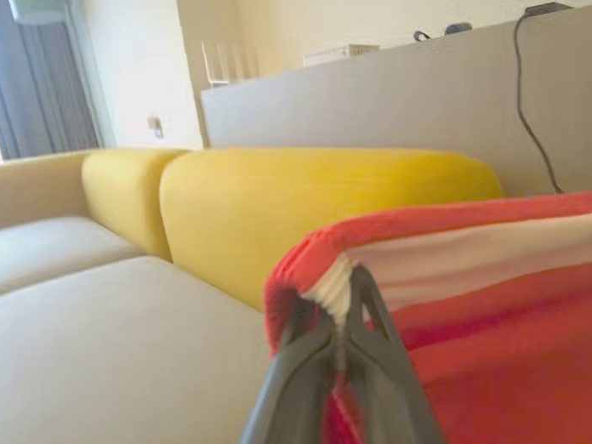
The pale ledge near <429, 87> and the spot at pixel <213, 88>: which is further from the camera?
The spot at pixel <213, 88>.
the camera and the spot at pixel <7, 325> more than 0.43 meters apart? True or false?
True.
